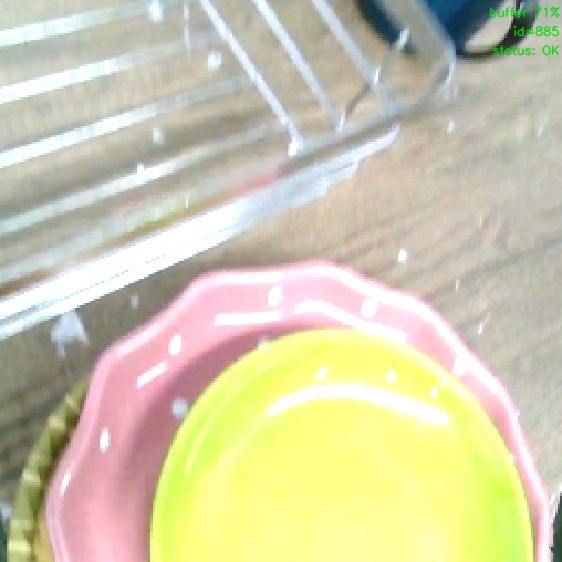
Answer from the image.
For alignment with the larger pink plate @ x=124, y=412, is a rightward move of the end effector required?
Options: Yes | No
No
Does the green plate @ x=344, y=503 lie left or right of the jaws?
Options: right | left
right
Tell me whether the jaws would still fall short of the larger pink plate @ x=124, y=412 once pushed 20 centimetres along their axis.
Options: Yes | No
No
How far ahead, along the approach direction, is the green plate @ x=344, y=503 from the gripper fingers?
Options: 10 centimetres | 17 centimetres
10 centimetres
